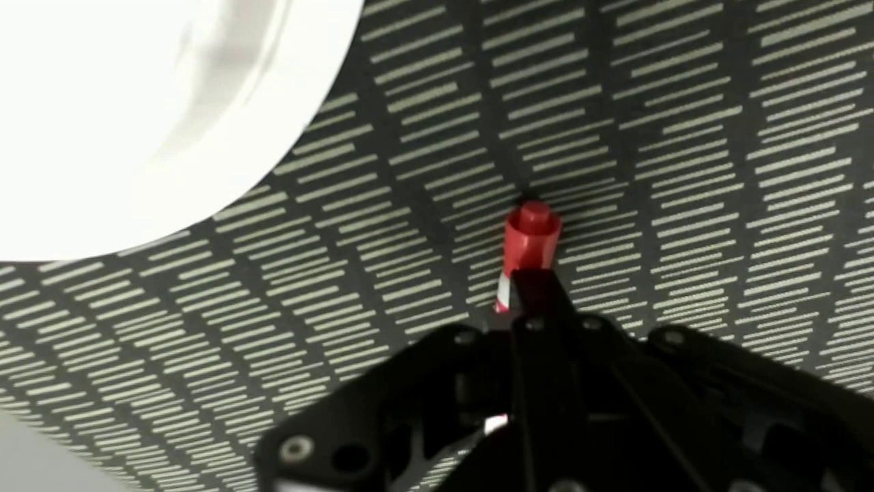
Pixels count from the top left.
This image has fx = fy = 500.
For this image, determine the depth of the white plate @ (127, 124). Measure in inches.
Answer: 5.5
